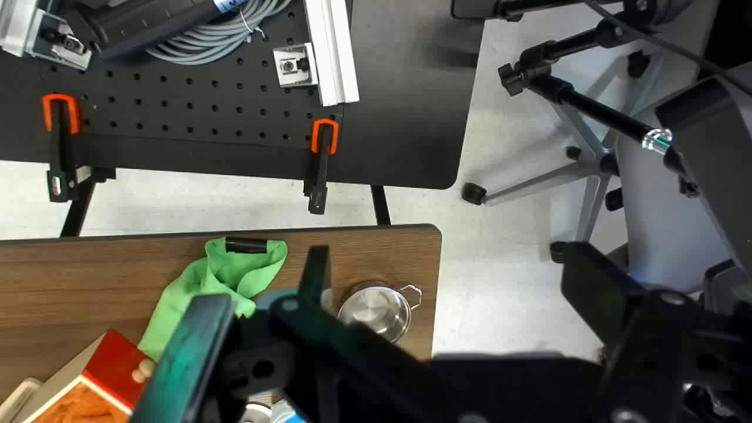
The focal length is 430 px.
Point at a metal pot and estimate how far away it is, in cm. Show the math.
Location: (376, 311)
Edge pixels: (349, 292), (410, 317)
Apparent size = √((410 - 349)² + (317 - 292)²) = 66 px
True size ≈ 8.9 cm
Depth = focal length × true size / apparent size = 430 × 8.9 / 66 = 58.0 cm
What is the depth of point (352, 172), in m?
0.53
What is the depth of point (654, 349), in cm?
9.0
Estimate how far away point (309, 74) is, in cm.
46.6
